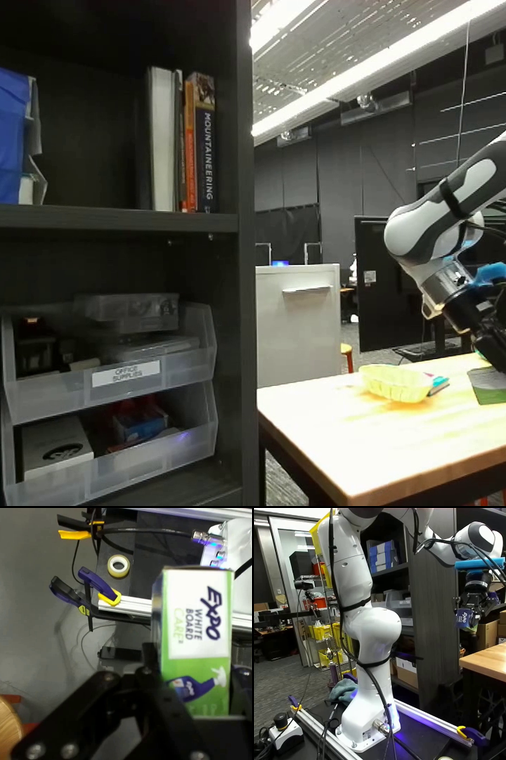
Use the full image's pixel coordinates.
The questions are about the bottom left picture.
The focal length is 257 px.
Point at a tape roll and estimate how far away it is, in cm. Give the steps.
Position in the image: (118, 565)
Opposite edges: (118, 554), (118, 578)
Size in pixels = 578 - 554 = 24 px
Physical size: about 5.1 cm
Depth = focal length * physical size / size in pixels = 257 * 5.1 / 24 = 54.6 cm
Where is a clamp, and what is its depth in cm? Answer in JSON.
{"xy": [101, 587], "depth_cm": 44.4}
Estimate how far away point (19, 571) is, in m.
1.57
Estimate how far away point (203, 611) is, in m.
0.13
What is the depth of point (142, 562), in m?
0.53
